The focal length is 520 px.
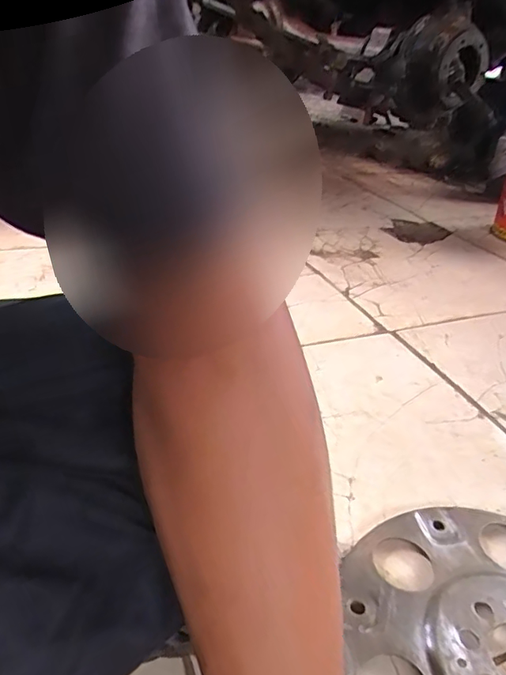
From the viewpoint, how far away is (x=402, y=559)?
0.44m

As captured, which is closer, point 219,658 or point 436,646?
point 219,658

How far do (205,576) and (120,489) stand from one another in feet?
0.21

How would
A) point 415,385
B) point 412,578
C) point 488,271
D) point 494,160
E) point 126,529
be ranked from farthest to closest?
1. point 494,160
2. point 488,271
3. point 415,385
4. point 412,578
5. point 126,529

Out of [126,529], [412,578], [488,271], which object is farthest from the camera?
[488,271]

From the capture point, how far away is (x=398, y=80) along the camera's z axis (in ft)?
3.16

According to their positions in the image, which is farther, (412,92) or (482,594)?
(412,92)

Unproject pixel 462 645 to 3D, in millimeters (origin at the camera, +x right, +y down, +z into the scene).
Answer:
(146, 215, 365)

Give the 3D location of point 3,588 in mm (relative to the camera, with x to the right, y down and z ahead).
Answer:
(-108, 109, 227)

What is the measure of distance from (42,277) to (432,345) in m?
0.59

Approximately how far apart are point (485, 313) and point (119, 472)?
0.74 meters

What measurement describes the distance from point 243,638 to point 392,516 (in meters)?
0.30

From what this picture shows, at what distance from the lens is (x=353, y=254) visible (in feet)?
3.33

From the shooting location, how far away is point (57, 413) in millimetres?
261

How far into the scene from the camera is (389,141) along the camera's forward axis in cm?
171.2

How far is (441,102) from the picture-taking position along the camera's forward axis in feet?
3.37

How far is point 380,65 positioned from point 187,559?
3.409ft

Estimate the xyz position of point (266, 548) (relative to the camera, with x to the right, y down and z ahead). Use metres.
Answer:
(0.005, 0.084, 0.207)

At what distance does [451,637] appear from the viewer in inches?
14.54

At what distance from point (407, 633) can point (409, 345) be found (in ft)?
1.39

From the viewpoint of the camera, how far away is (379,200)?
4.146 feet

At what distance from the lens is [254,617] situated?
209mm
